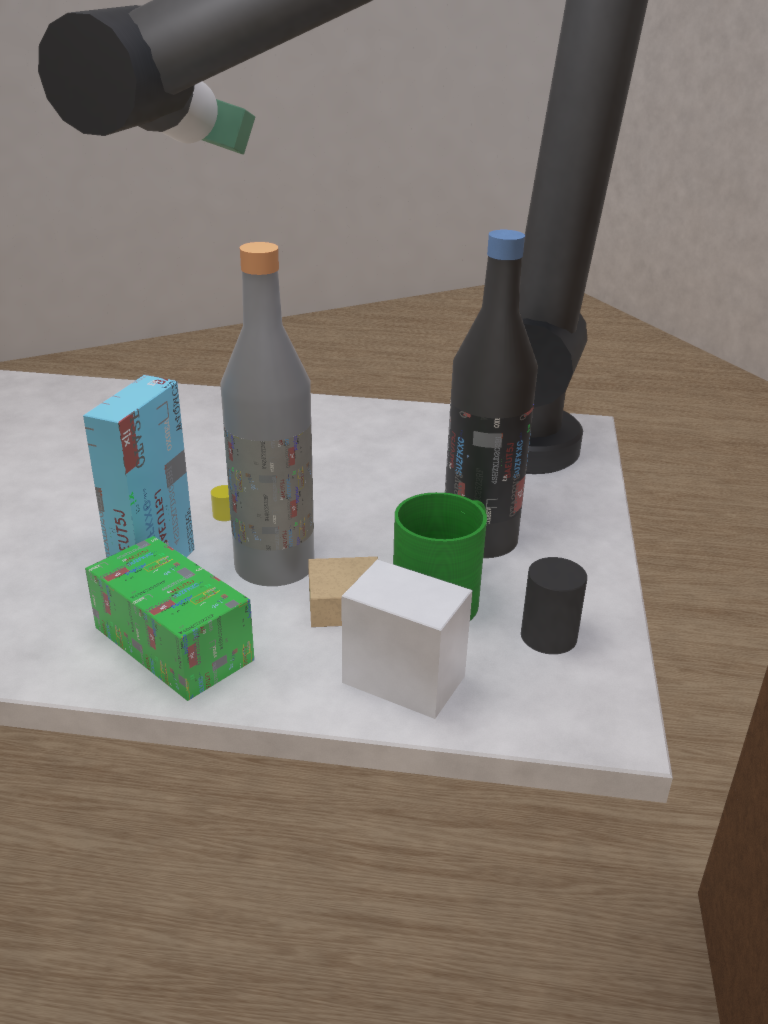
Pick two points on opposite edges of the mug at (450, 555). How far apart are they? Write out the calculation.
True size: about 7.6 cm
Opposite edges: (393, 550), (482, 558)
Size in pixels = sqrt((482 - 393)^2 + (558 - 550)^2) = 89 px
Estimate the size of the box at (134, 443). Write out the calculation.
True size: about 13.3 cm
Opposite edges: (128, 385), (144, 539)
Size in pixels = sqrt((144 - 128)^2 + (539 - 385)^2) = 155 px
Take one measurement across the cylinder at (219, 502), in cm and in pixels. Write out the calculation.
True size: about 3.4 cm
Opposite edges: (219, 486), (221, 520)
Size in pixels = sqrt((221 - 219)^2 + (520 - 486)^2) = 34 px
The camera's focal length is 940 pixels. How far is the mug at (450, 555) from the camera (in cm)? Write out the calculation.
Distance = focal length * true size / size in pixels = 940 * 7.6 / 89 = 80.3 cm
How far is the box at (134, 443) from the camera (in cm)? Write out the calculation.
Distance = focal length * true size / size in pixels = 940 * 13.3 / 155 = 80.7 cm
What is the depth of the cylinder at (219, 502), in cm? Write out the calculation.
Distance = focal length * true size / size in pixels = 940 * 3.4 / 34 = 94.0 cm
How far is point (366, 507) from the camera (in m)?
0.987
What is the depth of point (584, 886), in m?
1.647
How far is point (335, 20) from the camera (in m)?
3.519
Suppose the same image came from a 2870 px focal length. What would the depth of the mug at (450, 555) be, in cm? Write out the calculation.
Distance = focal length * true size / size in pixels = 2870 * 7.6 / 89 = 245.1 cm
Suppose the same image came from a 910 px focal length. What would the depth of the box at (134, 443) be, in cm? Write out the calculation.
Distance = focal length * true size / size in pixels = 910 * 13.3 / 155 = 78.1 cm
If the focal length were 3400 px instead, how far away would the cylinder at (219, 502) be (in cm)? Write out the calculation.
Distance = focal length * true size / size in pixels = 3400 * 3.4 / 34 = 340.0 cm
